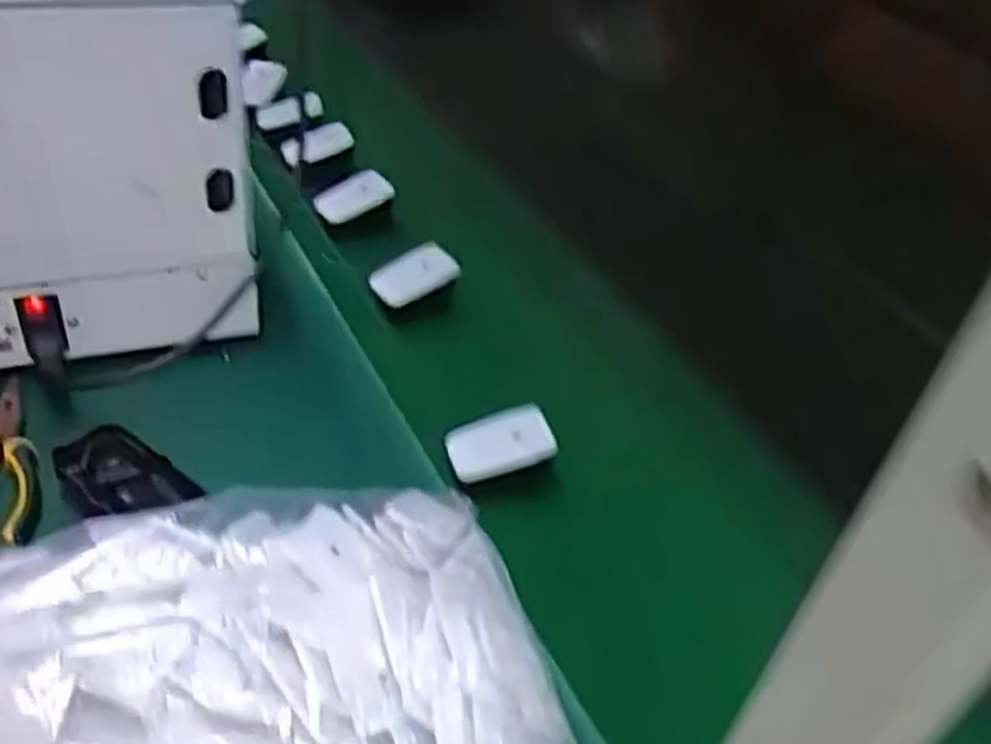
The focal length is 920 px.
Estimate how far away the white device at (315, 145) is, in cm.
97.6
